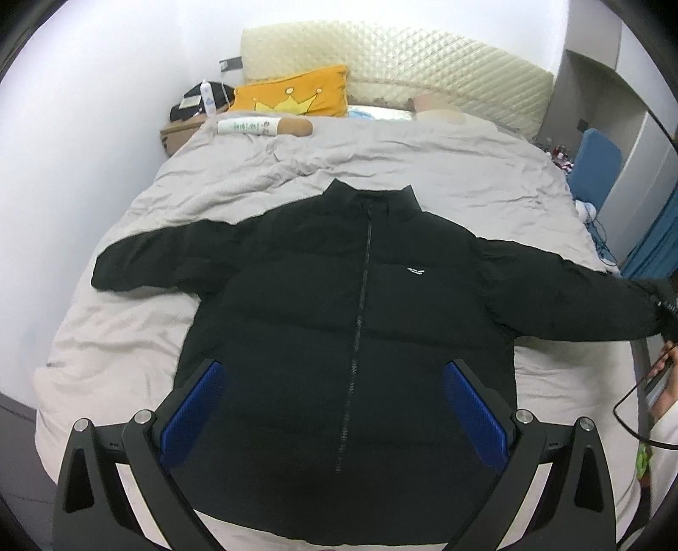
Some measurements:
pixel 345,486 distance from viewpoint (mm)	286
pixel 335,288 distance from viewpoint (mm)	485
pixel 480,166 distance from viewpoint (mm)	834
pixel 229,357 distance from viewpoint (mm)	396
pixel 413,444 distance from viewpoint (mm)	325
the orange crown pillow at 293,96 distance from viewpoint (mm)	1124
